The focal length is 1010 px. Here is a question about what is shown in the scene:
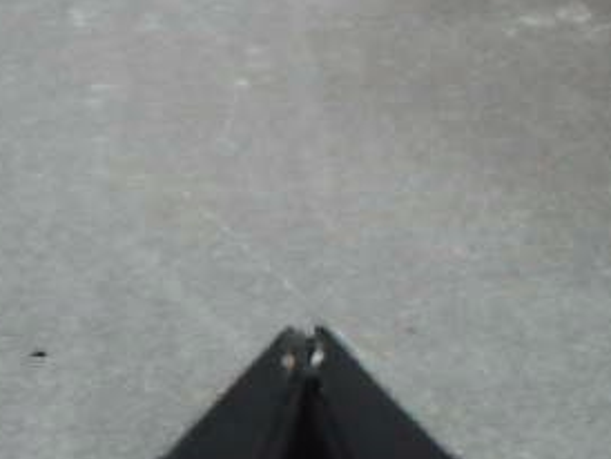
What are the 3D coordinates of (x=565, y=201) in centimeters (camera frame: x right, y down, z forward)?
(8.3, -0.9, 32.3)

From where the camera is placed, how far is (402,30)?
0.410m

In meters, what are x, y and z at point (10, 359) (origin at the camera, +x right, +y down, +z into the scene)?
(-0.079, 0.035, 0.273)

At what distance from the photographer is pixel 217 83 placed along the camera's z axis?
1.239 ft

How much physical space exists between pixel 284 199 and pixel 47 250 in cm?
7.5

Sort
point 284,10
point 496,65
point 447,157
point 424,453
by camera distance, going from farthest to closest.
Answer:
point 284,10, point 496,65, point 447,157, point 424,453

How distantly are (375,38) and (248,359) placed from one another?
6.99 inches

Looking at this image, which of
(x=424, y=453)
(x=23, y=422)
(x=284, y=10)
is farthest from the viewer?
(x=284, y=10)

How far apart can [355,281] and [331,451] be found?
195 mm

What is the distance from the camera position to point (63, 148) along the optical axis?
1.134 ft

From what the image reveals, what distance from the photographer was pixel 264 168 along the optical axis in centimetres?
33.7

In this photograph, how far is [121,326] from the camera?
28.2cm

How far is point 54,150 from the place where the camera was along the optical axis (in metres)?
0.344

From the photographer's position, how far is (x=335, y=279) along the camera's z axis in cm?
29.6

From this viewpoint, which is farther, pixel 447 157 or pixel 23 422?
pixel 447 157

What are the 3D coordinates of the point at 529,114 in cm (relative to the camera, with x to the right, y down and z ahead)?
(8.1, -4.1, 36.2)

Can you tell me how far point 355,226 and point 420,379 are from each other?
63mm

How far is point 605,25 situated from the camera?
411mm

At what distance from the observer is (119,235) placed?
311mm

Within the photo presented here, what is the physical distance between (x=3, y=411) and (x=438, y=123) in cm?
17.8

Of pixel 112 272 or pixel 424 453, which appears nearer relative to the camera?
pixel 424 453

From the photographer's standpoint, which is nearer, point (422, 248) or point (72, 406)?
point (72, 406)

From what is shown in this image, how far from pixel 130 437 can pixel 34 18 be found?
225 mm
